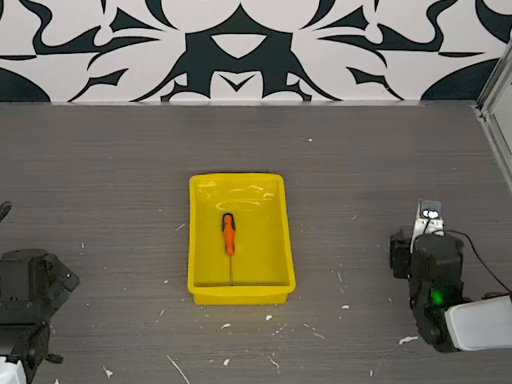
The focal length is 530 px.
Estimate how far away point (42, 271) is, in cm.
68.1
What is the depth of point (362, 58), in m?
1.190
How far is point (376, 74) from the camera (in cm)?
122.5
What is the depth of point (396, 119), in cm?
126.0
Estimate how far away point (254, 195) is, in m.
1.062
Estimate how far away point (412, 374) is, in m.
0.850
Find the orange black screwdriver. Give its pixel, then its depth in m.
(228, 222), 1.001 m
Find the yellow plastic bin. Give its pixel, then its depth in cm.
(262, 274), 96.7 cm
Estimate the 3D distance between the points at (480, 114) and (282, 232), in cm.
64.0
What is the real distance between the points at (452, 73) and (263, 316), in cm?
72.8
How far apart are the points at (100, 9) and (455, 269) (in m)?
0.815
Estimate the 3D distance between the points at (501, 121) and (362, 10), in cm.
46.7
